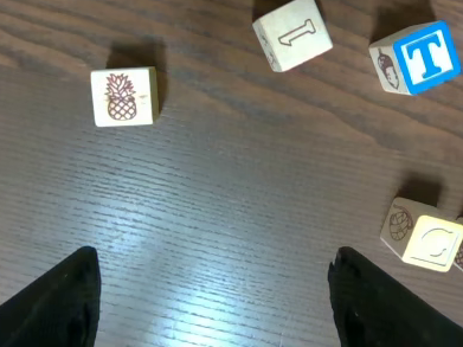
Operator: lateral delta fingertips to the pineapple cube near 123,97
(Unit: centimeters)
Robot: 4.5 cm to the left
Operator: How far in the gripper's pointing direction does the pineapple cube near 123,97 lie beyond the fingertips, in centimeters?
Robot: 11.6 cm
